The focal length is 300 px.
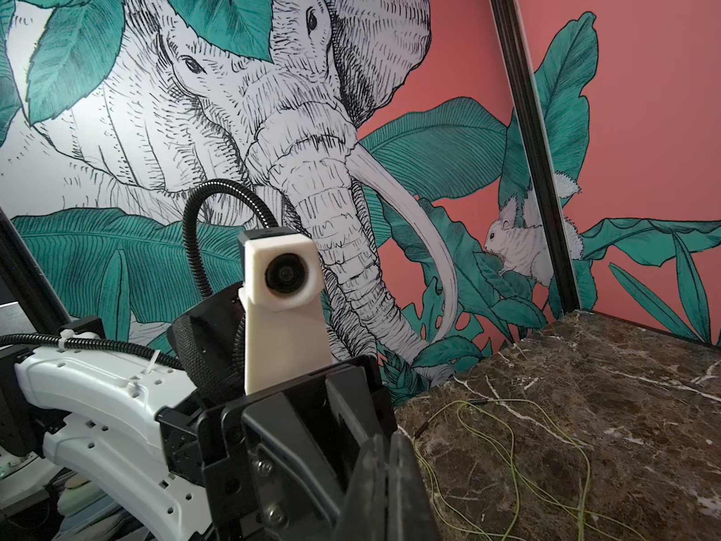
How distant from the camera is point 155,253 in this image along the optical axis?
0.587 m

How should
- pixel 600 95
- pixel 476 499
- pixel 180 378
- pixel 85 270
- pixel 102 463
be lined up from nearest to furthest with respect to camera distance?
pixel 180 378 → pixel 102 463 → pixel 476 499 → pixel 600 95 → pixel 85 270

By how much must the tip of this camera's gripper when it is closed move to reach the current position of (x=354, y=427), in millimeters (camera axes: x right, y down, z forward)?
(-10, 9, 34)

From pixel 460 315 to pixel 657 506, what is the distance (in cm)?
43.7

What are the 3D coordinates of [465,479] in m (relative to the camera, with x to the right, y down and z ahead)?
(0.156, 0.286, 0.426)

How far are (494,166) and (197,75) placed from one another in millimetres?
605

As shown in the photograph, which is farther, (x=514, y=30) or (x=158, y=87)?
(x=514, y=30)

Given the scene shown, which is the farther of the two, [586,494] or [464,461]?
[464,461]

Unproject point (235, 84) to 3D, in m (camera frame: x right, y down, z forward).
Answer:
(-0.219, -0.310, 0.567)

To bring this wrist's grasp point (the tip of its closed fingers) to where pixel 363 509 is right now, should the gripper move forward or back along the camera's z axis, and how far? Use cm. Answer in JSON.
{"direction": "back", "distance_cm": 3.0}

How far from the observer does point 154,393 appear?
0.941 ft

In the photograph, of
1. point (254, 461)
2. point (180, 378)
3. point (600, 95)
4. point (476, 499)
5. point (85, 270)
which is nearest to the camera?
point (254, 461)

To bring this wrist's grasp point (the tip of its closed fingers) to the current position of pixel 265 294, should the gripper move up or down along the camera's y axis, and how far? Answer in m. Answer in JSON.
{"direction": "up", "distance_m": 0.042}

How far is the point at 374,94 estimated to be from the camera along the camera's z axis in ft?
1.993

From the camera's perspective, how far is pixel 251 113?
577mm

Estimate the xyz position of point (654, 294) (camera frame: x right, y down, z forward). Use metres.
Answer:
(0.565, 0.042, 0.536)

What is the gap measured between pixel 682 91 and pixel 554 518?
0.575 m

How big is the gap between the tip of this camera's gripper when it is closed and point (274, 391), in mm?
83

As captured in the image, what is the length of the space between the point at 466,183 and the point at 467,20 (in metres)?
0.305

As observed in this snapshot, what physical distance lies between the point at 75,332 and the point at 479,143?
72.5 cm

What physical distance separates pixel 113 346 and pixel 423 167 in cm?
57.2

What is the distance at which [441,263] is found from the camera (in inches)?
26.72

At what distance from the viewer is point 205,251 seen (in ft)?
1.968

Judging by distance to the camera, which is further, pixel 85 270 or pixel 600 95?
pixel 85 270

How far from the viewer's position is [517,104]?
2.156ft

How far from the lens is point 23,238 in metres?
0.553

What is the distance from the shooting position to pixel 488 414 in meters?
0.515
